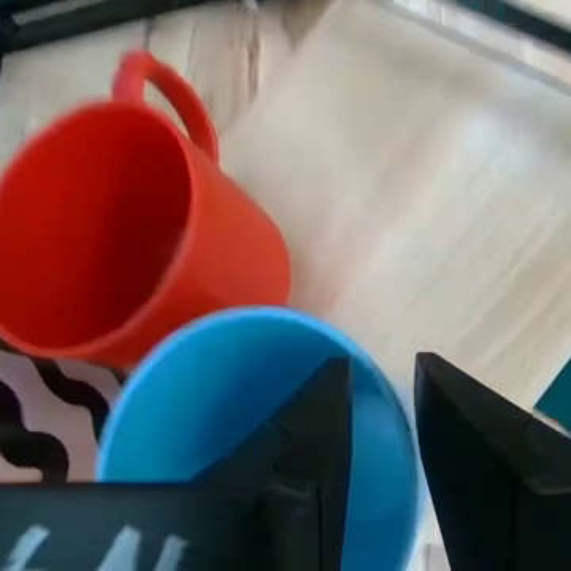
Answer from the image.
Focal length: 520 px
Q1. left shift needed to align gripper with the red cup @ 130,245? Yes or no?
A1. Yes.

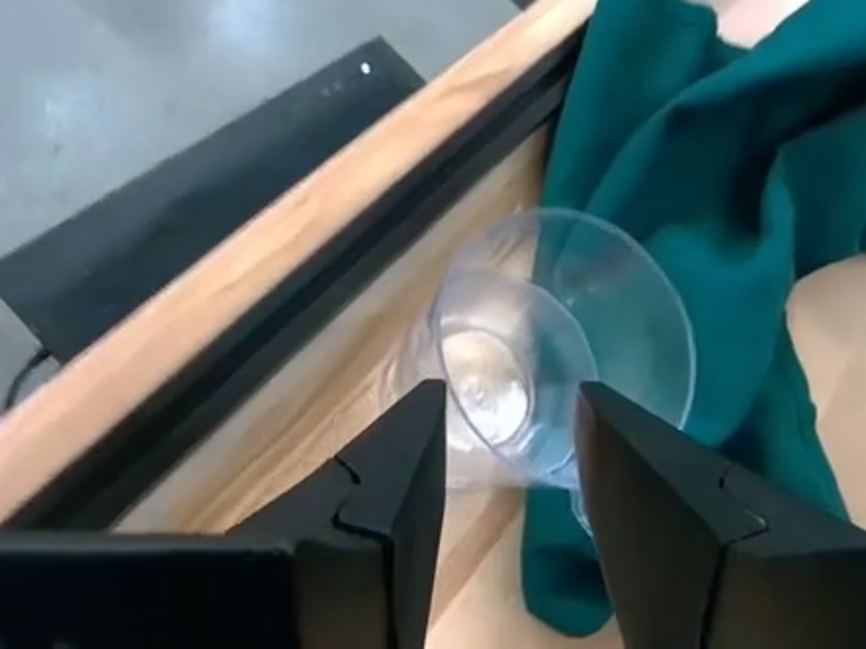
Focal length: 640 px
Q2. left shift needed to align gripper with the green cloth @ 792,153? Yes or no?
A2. No.

